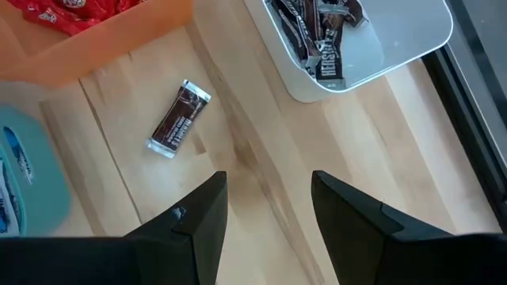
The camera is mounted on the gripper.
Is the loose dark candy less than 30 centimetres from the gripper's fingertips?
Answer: Yep
